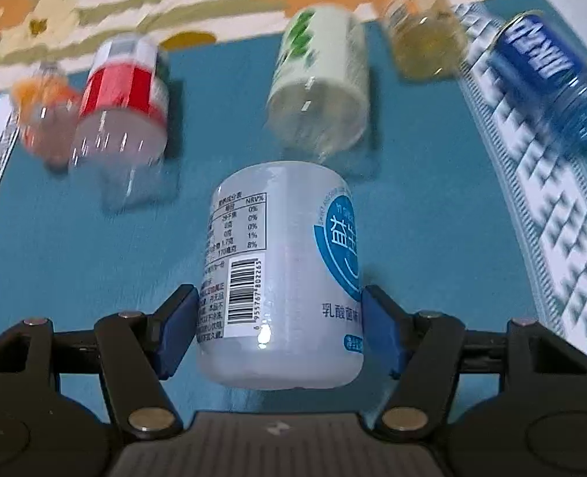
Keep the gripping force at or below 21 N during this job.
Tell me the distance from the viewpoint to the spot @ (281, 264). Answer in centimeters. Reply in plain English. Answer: The camera is 12.9 centimeters from the spot @ (281, 264).
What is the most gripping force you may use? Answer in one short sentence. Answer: The gripping force may be at most 21 N.
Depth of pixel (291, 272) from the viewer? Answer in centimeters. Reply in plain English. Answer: Estimated at 12.8 centimeters.
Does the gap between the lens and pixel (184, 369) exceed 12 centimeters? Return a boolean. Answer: True
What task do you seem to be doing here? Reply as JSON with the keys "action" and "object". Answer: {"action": "gripping", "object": "white drink container"}
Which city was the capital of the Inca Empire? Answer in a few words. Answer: Cusco, in present-day Peru
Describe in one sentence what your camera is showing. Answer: A black gripper is closed around a labelled container above a blue surface, with several other drink containers blurred in the background.
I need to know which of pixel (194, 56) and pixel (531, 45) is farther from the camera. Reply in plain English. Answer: Pixel (194, 56), I'd say.
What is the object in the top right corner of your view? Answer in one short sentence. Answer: It is a blurry, dark blue cylindrical container.
